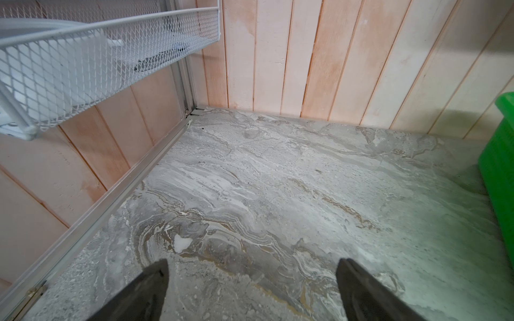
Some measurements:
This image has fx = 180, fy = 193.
How do I get my jaws over to the basket at [67, 65]? Need all three directions. Give it in centimeters. A rough figure will do. Leave out the unit. Positive means right and down and forward.

[-13, -9, 8]

